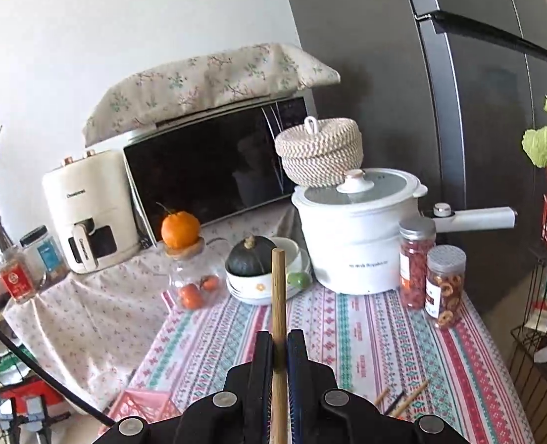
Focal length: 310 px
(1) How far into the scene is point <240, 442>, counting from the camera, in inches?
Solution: 2.4 in
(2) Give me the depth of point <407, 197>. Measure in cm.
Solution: 44.0 cm
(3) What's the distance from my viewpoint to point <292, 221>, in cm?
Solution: 82.4 cm
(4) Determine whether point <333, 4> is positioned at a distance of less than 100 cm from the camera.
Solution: yes
